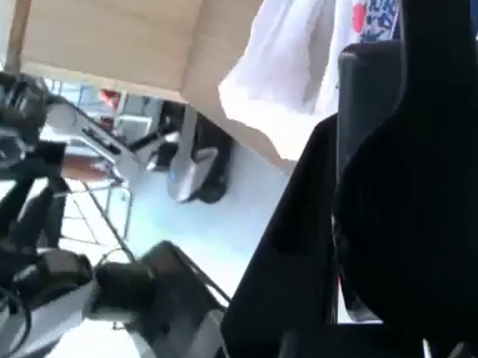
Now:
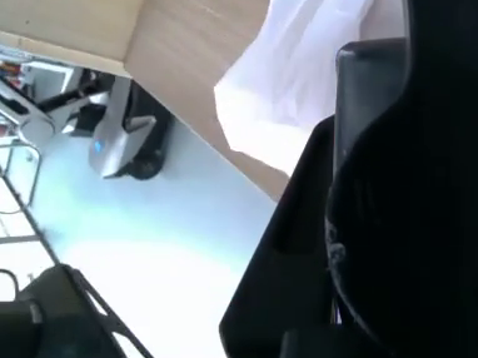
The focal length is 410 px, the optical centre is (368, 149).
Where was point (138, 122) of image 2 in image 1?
[203, 153]
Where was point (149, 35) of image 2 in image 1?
[195, 70]
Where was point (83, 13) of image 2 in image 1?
[152, 60]
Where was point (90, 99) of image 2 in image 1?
[166, 139]
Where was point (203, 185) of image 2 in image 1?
[258, 203]
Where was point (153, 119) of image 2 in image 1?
[215, 150]
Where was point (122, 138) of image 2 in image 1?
[191, 168]
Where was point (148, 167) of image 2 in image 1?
[214, 192]
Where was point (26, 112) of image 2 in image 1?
[119, 152]
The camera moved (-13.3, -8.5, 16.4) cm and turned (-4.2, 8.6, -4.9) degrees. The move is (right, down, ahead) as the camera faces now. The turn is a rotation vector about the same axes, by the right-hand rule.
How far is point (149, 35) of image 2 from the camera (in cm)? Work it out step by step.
In image 1: (195, 70)
Lens distortion: small
Without the rotation = (195, 70) rotated by (4.2, -8.6, 4.9) degrees = (122, 12)
Parallax in x = 122 - 149 = -27 px
Pixels from centre = 122 - 368 = -246 px
Depth = (focal length · move right - pixels from centre · move ahead) / parallax = (410 · (-13.3) - (-246) · 16.4) / (-27) = (-5453 - (-4034.4)) / (-27) = -1418.6 / (-27) = 52.5 cm
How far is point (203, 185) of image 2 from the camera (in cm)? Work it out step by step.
In image 1: (258, 203)
Lens distortion: small
Without the rotation = (258, 203) rotated by (4.2, -8.6, 4.9) degrees = (186, 162)
Parallax in y = 162 - 185 = -23 px
Pixels from centre = 162 - 149 = 13 px
Depth = (focal length · move down - pixels from centre · move ahead) / parallax = (410 · (-8.5) - 13 · 16.4) / (-23) = (-3485 - 213.2) / (-23) = -3698.2 / (-23) = 160.8 cm
